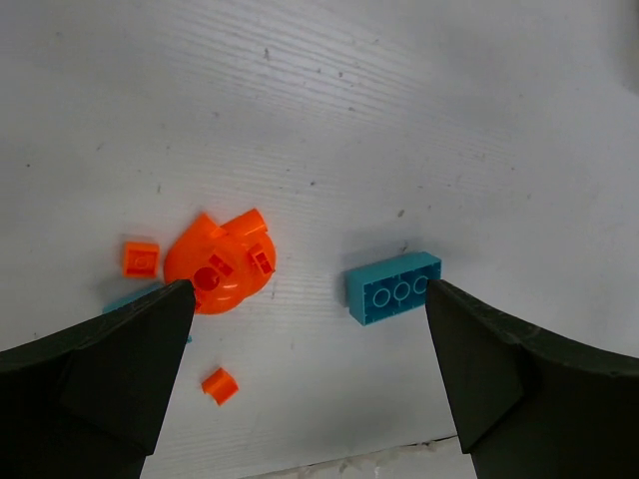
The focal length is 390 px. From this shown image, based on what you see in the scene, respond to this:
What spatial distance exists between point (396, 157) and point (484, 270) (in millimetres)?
138

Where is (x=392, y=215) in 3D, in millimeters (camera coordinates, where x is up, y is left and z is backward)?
(20, -48, -264)

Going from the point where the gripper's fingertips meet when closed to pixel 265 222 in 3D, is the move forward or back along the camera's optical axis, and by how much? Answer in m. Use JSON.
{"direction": "forward", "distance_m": 0.069}

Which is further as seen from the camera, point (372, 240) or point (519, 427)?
point (372, 240)

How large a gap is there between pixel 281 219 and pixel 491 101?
17.2 centimetres

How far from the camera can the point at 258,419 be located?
0.27 m

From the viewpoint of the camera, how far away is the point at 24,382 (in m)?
0.07

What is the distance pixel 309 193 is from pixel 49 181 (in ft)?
0.42

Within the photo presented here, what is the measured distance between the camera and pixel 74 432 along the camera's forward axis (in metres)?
0.08

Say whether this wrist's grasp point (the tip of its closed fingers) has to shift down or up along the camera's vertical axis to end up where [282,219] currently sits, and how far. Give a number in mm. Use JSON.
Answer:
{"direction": "up", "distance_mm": 31}

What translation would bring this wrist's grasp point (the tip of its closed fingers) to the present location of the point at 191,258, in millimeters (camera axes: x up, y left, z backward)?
(9, 61, -50)

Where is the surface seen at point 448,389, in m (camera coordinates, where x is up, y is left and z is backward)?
(-0.047, -0.041, -0.126)

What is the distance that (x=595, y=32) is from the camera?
295 millimetres

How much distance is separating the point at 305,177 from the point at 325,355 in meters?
0.13

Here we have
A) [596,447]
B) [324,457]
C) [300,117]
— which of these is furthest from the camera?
[324,457]

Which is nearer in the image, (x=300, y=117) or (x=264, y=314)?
(x=300, y=117)

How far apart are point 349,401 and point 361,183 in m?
0.17

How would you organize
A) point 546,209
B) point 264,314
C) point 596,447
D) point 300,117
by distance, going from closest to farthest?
point 596,447 → point 300,117 → point 264,314 → point 546,209

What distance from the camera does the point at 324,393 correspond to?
0.29m

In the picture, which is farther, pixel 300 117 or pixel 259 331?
pixel 259 331

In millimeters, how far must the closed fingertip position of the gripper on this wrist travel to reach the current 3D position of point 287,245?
89

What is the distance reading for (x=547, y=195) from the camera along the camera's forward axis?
12.97 inches

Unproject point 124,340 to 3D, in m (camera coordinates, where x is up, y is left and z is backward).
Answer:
(-0.025, 0.051, -0.100)

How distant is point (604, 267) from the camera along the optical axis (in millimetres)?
407

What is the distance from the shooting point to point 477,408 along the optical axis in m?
0.10

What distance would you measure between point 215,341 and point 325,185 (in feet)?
0.38

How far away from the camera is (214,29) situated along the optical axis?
184mm
